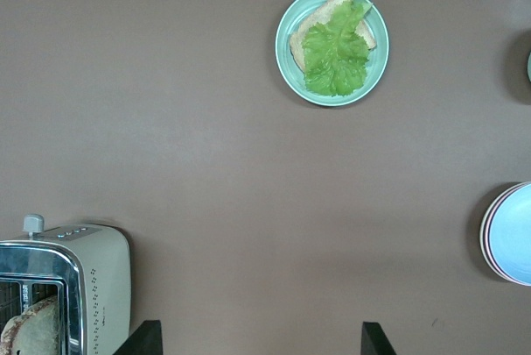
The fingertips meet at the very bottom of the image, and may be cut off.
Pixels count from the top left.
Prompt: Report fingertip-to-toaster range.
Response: 42.1 centimetres

